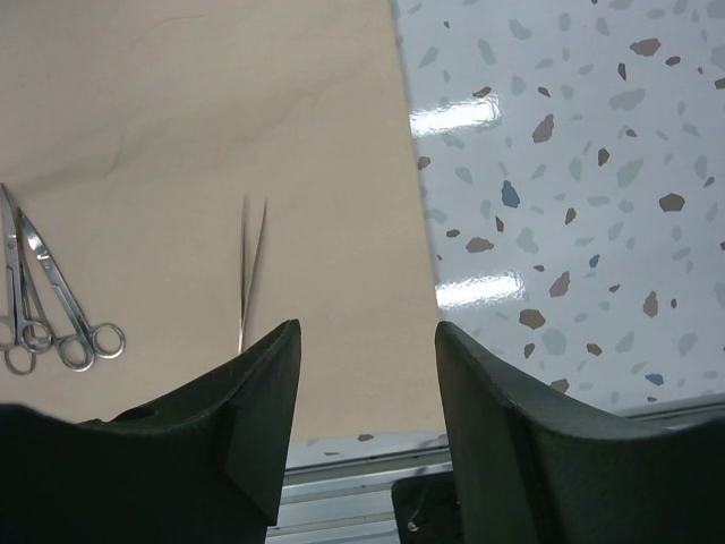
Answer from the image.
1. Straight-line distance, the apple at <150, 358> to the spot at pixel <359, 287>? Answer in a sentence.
I'd need a view that shows the apple, and this one doesn't.
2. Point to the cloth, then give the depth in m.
<170, 113>, 0.329m
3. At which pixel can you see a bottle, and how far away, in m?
I don't see a bottle.
